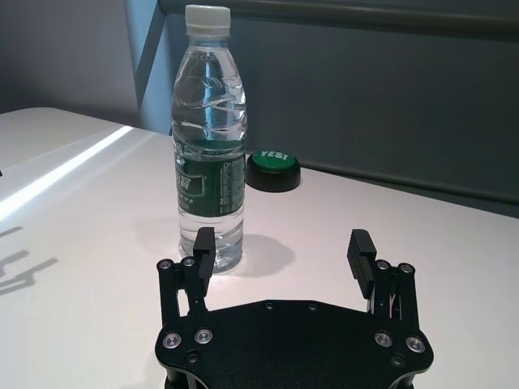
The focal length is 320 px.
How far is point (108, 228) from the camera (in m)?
0.366
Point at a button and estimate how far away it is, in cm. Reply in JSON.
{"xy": [274, 168], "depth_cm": 45.0}
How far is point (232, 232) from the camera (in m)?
0.298
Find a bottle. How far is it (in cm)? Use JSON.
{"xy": [209, 153], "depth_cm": 24.8}
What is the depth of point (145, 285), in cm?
29.5
